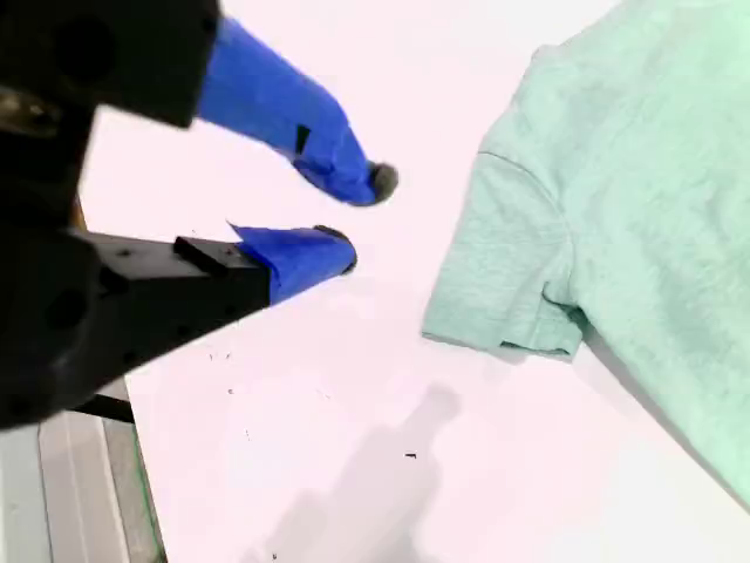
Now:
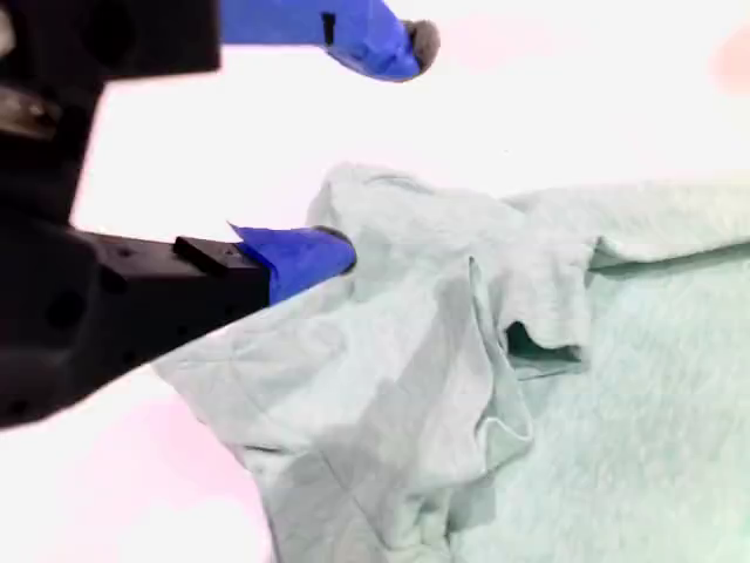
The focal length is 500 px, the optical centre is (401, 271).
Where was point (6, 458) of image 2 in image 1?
[206, 187]
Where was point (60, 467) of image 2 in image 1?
[266, 191]
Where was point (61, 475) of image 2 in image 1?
[269, 196]
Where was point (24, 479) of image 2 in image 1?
[230, 200]
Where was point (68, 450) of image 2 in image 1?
[272, 180]
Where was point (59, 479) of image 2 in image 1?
[268, 198]
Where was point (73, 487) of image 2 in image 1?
[284, 203]
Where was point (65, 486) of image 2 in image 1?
[275, 203]
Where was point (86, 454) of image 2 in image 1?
[291, 182]
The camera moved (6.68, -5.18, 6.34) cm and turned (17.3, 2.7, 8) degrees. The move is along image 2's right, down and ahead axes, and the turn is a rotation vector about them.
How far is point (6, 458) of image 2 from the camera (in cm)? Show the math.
In image 1: (206, 187)
Lens distortion: too large to triangulate
Estimated depth ≈ 29.4 cm
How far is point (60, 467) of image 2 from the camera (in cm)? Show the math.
In image 1: (266, 191)
Lens distortion: too large to triangulate
Estimated depth ≈ 25.7 cm
